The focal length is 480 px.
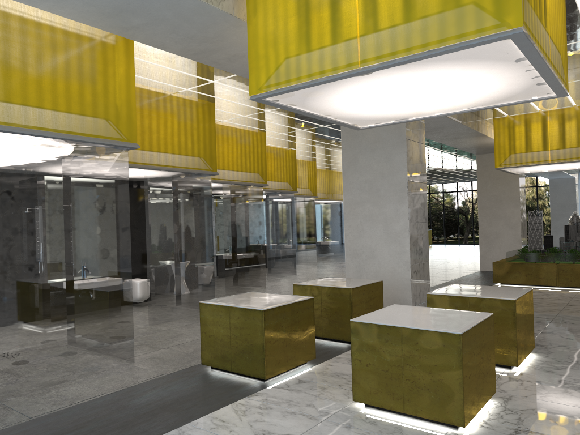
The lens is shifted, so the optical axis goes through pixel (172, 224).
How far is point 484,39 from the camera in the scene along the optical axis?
15.3 ft

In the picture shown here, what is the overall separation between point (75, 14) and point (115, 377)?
5.51 metres

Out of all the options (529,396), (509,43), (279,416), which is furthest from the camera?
(529,396)

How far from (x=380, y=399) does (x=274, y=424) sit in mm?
1393

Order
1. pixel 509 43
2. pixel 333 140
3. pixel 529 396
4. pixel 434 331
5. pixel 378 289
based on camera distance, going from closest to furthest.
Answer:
pixel 509 43
pixel 434 331
pixel 529 396
pixel 378 289
pixel 333 140

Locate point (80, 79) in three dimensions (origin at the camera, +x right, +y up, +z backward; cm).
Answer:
(-149, 237, -788)

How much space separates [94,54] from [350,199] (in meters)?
7.68

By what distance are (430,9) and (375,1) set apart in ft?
2.04

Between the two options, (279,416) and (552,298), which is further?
(552,298)

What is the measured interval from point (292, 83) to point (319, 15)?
0.83 meters

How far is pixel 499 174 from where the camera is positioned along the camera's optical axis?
21.8 m

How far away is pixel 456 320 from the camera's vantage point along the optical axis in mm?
6019

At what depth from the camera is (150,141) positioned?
11914 millimetres

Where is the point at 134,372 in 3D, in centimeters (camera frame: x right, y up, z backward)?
(-65, -247, -809)

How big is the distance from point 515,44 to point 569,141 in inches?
558

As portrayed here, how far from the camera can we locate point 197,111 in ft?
43.3

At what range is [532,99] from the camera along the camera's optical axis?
23.2ft

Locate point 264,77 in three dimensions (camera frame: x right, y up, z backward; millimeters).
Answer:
(1232, 1959, -6419)

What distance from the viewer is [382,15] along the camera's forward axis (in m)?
5.33

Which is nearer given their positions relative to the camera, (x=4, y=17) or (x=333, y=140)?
(x=4, y=17)

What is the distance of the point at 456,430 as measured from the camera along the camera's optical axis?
5.53 m

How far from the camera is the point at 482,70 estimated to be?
18.5ft

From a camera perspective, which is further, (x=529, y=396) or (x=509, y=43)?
(x=529, y=396)
